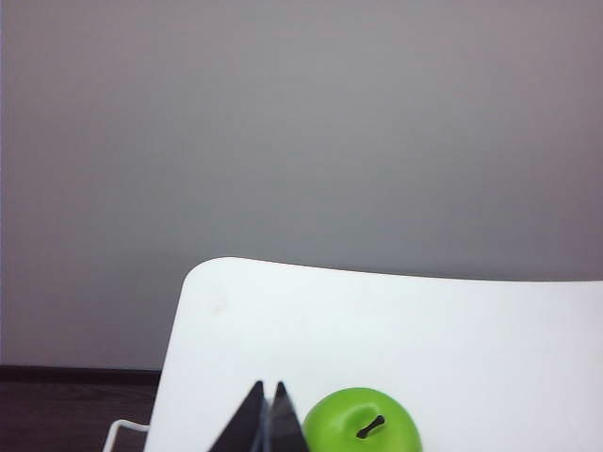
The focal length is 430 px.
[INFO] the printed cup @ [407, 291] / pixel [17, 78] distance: Printed cup not found
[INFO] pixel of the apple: [363, 425]
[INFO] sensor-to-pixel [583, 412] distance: 37.2 cm
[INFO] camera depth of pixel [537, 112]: 75.4 cm
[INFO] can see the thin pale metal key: No
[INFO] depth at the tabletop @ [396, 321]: 44.3 cm
